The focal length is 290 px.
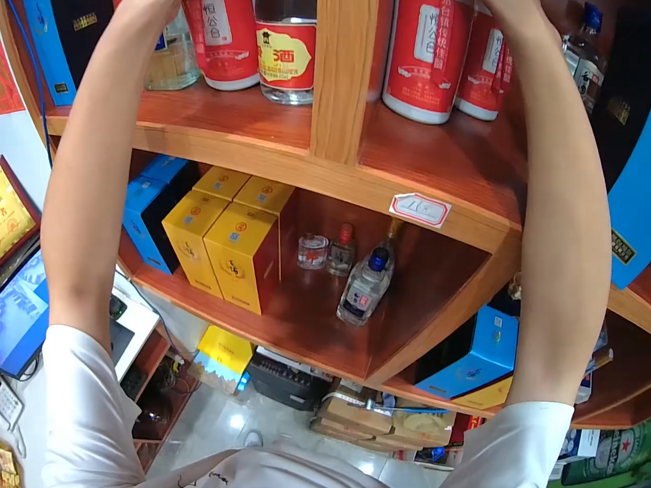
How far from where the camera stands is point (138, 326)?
0.762 meters

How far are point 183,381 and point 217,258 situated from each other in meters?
1.222

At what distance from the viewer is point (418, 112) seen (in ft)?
0.826

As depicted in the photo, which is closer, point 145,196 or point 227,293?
point 145,196

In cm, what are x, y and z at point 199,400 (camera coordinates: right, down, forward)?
(-70.0, 92.6, 140.6)

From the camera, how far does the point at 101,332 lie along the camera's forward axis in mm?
180

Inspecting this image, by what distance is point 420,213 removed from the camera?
207 millimetres

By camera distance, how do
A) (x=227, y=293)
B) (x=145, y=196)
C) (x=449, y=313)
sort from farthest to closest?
1. (x=227, y=293)
2. (x=145, y=196)
3. (x=449, y=313)

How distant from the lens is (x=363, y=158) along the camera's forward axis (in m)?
0.204

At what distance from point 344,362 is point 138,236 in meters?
0.533

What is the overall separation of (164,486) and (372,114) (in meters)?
0.404

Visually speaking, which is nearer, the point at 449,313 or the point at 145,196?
the point at 449,313

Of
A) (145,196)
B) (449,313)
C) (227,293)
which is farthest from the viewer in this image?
(227,293)

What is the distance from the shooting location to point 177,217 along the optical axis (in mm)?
480

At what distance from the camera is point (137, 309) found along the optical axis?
31.23 inches

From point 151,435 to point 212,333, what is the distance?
669 mm

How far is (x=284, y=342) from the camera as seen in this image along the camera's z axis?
61.2cm

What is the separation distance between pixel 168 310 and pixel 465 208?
1.017 metres

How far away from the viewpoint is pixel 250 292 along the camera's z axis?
0.545 m

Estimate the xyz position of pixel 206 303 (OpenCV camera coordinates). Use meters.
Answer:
(-0.286, 0.146, 0.653)

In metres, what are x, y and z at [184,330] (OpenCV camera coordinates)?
(-0.578, 0.367, 1.071)

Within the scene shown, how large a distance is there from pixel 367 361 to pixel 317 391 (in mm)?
539
